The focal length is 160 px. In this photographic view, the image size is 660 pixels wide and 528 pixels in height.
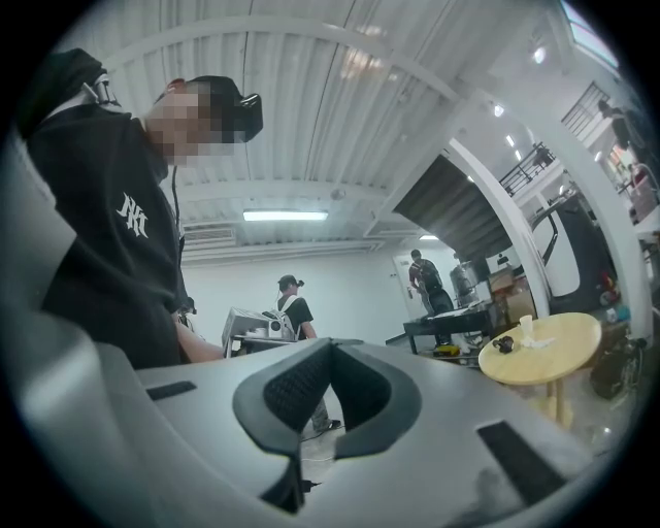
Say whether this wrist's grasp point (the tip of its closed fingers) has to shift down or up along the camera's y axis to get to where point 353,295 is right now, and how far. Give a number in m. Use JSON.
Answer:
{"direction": "down", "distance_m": 0.594}

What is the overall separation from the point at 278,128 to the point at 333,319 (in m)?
2.959

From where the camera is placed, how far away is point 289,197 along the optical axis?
212.2 centimetres

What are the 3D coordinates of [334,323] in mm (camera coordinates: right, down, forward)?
(90, 1117, 2848)

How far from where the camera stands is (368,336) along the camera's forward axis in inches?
114.43

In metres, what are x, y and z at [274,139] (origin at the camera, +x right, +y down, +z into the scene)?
(-0.567, -1.286, 1.317)

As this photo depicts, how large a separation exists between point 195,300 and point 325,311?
2.472 metres

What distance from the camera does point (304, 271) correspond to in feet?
10.222

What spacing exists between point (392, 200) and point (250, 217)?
2088 millimetres

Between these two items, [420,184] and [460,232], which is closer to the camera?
[420,184]

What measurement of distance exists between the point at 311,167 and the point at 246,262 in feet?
7.051

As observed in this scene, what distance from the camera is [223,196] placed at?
1599 millimetres

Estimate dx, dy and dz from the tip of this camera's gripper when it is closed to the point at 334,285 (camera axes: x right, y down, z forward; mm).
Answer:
(104, 375, 3060)

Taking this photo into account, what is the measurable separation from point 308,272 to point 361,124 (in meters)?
2.571

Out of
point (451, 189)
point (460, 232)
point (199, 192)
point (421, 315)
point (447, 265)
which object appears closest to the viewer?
point (199, 192)

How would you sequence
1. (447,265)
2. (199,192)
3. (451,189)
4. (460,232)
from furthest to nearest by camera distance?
(447,265)
(460,232)
(451,189)
(199,192)

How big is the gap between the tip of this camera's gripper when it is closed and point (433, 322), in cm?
155.7

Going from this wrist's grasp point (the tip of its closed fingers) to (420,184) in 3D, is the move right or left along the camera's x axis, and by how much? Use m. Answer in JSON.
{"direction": "right", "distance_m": 1.424}

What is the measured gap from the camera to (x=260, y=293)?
2727 mm

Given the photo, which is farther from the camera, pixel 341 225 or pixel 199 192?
pixel 341 225

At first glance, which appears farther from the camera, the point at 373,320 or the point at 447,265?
the point at 447,265

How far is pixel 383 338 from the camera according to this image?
296.1 cm

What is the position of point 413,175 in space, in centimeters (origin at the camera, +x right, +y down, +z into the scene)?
(113.7, -121.0, 183.0)

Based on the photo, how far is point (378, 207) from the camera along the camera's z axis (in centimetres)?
254.0

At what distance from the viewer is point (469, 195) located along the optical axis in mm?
1849

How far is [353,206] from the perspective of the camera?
2.613 m

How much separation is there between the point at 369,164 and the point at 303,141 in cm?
91.7
